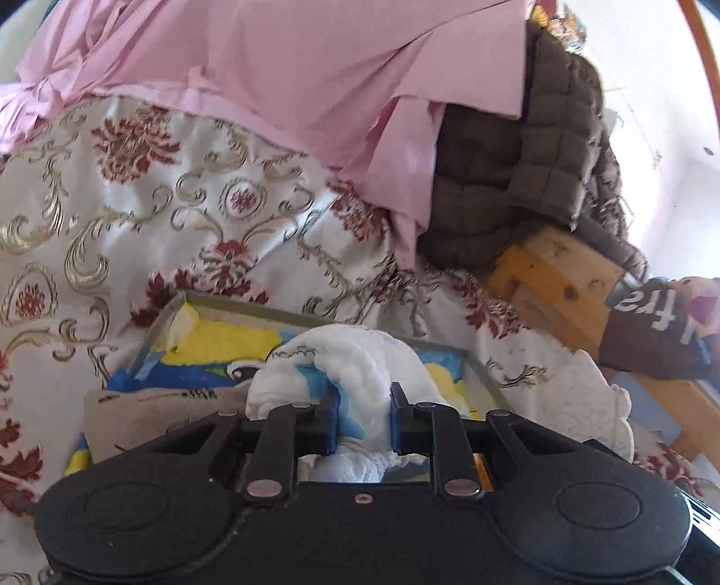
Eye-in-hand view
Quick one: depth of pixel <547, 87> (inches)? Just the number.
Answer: 19.3
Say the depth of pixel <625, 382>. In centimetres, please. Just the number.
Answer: 37.7
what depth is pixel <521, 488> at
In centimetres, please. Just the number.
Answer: 5.6
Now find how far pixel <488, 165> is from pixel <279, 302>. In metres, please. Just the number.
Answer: 0.496
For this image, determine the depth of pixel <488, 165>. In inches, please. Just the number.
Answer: 23.6
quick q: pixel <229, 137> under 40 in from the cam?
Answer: Yes.
